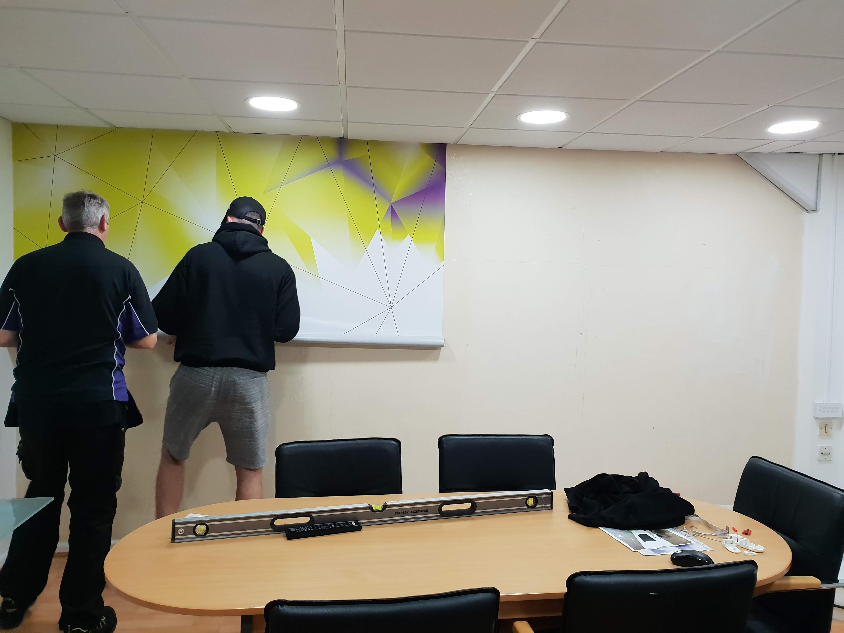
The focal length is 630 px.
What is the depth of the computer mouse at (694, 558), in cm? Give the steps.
Opposite edges: (670, 559), (711, 559)
Actual span ≈ 11.5 cm
Apparent span = 711 - 670 = 41 px
Depth = focal length · actual span / apparent span = 630 · 11.5 / 41 = 176.7 cm
